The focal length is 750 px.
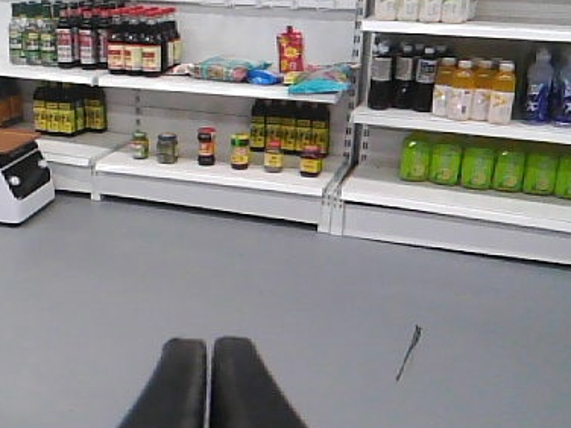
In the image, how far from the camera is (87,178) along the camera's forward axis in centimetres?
275.4

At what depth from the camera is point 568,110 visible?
92.66 inches

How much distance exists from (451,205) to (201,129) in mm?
990

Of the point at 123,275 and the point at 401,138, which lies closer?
the point at 123,275

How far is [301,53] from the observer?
2.608 m

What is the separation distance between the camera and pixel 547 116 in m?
2.404

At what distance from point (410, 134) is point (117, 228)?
106.2 cm

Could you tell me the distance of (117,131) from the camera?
10.055 feet

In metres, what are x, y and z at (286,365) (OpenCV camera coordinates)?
(0.000, 0.365, 1.822)

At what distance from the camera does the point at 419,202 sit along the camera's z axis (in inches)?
97.25

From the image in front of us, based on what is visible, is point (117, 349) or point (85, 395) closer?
point (85, 395)

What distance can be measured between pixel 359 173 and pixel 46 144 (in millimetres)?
1220

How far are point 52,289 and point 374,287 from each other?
935 mm

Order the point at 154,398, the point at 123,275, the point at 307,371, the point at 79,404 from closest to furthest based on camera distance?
the point at 154,398, the point at 79,404, the point at 307,371, the point at 123,275

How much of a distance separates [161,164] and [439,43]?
1.059 m

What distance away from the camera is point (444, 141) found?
2577 mm

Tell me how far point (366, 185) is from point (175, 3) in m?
0.989

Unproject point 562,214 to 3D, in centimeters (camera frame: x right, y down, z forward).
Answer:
(84.0, 0.2, 241.2)

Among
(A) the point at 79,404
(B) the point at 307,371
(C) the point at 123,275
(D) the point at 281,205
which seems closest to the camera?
(A) the point at 79,404

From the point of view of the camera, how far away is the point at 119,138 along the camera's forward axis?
3012 millimetres

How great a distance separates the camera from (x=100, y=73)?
262.9cm

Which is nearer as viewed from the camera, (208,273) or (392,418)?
(392,418)

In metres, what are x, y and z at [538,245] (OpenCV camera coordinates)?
(0.762, 0.095, 2.393)
